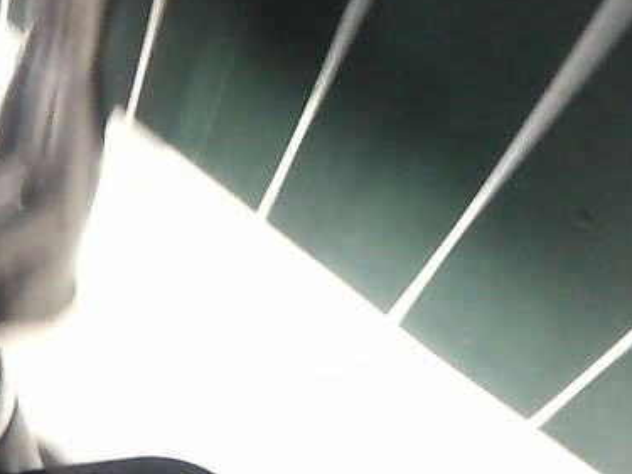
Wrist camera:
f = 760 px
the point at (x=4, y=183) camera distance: 26.8 centimetres
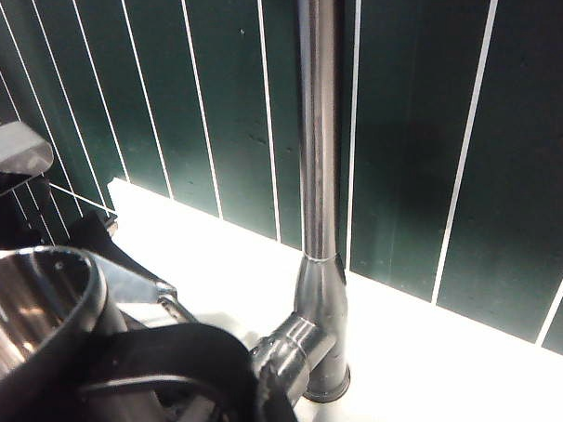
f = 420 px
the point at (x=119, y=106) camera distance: 46.4 centimetres
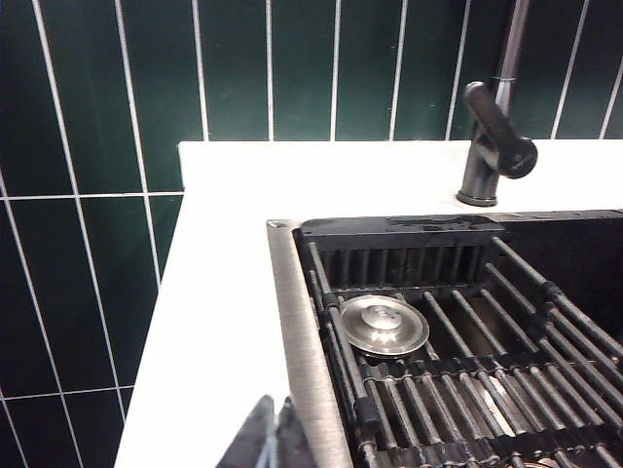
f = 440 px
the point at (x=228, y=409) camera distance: 24.0 centimetres
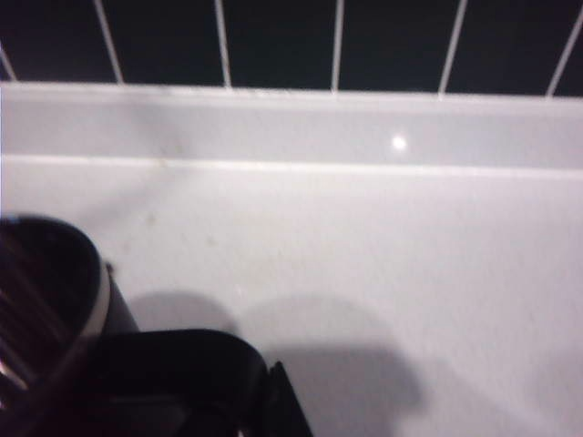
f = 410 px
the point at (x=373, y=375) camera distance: 20.1 centimetres
